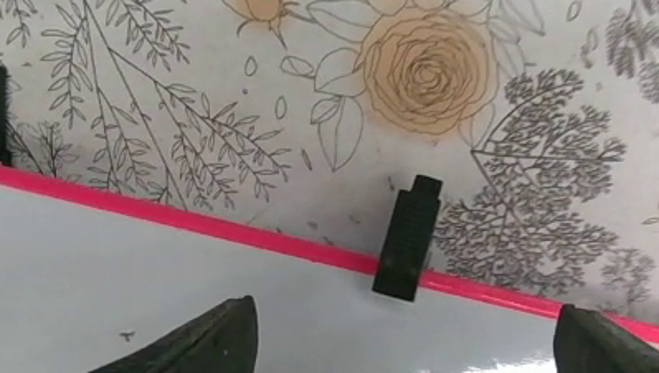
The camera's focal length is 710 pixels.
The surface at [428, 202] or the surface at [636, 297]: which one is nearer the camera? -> the surface at [428, 202]
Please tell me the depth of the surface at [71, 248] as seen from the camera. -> 21.6 cm
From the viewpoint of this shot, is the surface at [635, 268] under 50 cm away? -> yes
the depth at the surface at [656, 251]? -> 22.9 cm
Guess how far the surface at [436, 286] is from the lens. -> 21.4 cm
